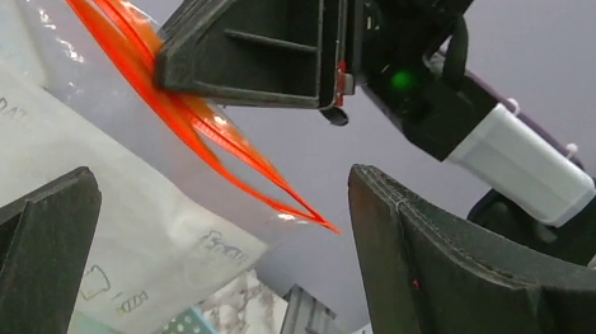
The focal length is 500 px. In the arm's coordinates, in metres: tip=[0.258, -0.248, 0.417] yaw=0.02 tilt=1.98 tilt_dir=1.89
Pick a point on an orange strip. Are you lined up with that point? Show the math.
Orange strip: at (127, 37)
Where the gripper would land if lowered straight down: (129, 301)
Error right in the image ≈ -0.045 m
Error up in the image ≈ 0.012 m
Image right, in the arm's axes = (cos(yaw), sin(yaw)) = (cos(0.02), sin(0.02)) = (1.000, 0.020)
Image up, in the arm's axes = (-sin(yaw), cos(yaw)) = (-0.020, 1.000)
Move = error right · image right + error up · image up = -0.045 · (1.000, 0.020) + 0.012 · (-0.020, 1.000) = (-0.045, 0.011) m
Goal = tip + move = (0.258, -0.248) + (-0.045, 0.011) = (0.213, -0.237) m
Distance to move = √((-0.045)² + 0.011²) = 0.046 m
Lined up (within 0.02 m)? 0.046 ≥ 0.02, so no
